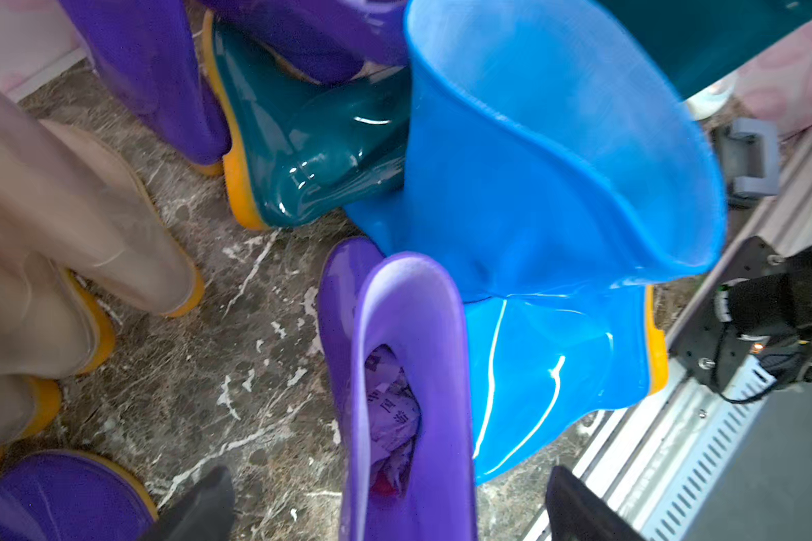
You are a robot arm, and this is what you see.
Q: If this photo were mirrored left to right, would the purple rain boot located at <72, 510> end up on the left half?
A: no
Q: Ranked by vertical place in the image, with rank 1 nearest the top edge, which of the tall beige rubber boot located at <89, 213> or the purple rain boot located at <72, 510> has the higher-numbered rank?
A: the purple rain boot
